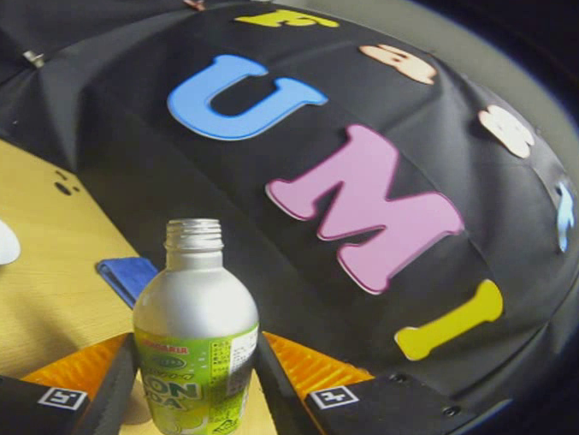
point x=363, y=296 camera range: 0.54 m
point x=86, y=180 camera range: 0.51 m
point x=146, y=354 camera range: 0.09 m
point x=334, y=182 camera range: 0.55 m
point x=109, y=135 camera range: 0.52 m
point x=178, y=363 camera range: 0.09 m
